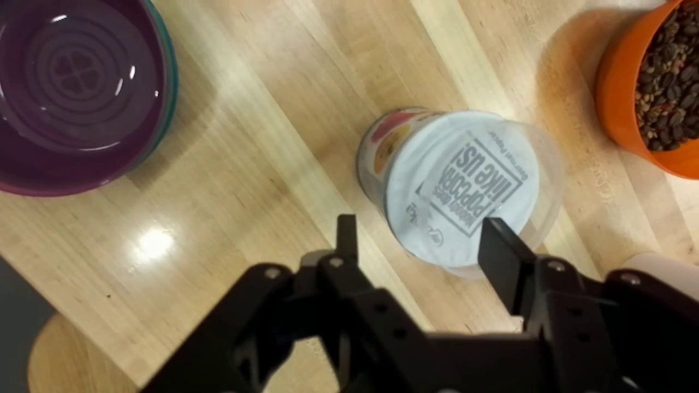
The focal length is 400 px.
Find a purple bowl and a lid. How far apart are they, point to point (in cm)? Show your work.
Purple bowl: pixel (83, 77), depth ~ 22.0 cm
Lid: pixel (477, 171), depth ~ 18.4 cm
Gap in the image plane ~ 21.1 cm
Depth gap = 22.0 - 18.4 = 3.6 cm
Total distance = sqrt(gap in the image plane**2 + depth gap**2) = sqrt(21.1**2 + 3.6**2) = 21.4 cm
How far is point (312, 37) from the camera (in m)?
0.250
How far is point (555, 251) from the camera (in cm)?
30.8
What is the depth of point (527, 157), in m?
0.185
